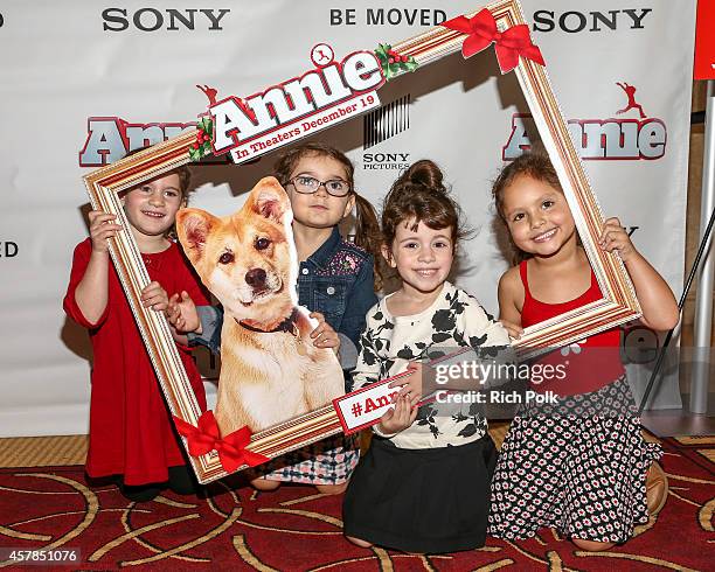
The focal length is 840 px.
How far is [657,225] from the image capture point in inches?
113

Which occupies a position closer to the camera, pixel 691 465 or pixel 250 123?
pixel 250 123

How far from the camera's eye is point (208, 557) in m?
1.94

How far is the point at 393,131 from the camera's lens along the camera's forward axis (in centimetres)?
275

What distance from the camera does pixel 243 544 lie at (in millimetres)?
2006

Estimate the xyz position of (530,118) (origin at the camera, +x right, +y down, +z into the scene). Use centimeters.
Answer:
(57, -55, 277)

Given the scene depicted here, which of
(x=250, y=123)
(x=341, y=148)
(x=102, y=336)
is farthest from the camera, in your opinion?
(x=341, y=148)

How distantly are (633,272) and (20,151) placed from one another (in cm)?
193

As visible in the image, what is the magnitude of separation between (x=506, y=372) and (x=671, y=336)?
1.14 meters

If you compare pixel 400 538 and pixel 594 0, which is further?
pixel 594 0

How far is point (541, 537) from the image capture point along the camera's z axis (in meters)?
2.04

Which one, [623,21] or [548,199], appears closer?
[548,199]

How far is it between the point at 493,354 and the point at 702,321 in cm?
125

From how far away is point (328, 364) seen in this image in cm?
198

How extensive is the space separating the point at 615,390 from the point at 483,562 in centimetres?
51

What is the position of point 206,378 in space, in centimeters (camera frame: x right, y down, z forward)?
(-47, 29, 264)

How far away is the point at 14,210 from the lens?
2.75 meters

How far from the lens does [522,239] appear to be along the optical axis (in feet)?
6.46

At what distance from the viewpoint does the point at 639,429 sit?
80.4 inches

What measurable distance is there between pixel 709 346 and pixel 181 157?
193cm

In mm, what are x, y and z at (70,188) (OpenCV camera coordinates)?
(-939, -319, 2754)

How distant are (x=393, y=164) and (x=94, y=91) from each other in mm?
990

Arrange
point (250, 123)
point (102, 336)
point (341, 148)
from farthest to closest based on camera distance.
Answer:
point (341, 148), point (102, 336), point (250, 123)
